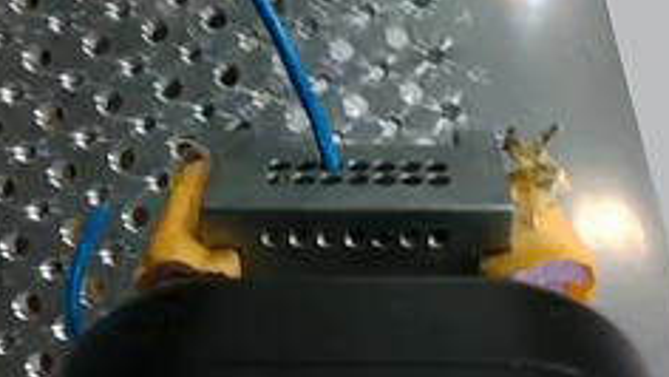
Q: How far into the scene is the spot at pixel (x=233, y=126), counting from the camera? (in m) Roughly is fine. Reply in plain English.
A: About 0.29 metres.
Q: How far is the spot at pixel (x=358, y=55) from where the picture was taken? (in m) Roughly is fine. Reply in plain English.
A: 0.29 metres, roughly.
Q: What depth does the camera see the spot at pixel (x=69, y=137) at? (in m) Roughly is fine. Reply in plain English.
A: Close to 0.29 metres.
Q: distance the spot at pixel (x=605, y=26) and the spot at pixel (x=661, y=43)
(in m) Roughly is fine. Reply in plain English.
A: That's roughly 0.02 metres.
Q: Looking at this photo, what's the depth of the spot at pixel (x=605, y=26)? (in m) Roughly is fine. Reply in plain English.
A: About 0.29 metres.
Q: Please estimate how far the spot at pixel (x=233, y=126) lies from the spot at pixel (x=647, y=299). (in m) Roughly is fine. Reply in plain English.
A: Somewhere around 0.15 metres.
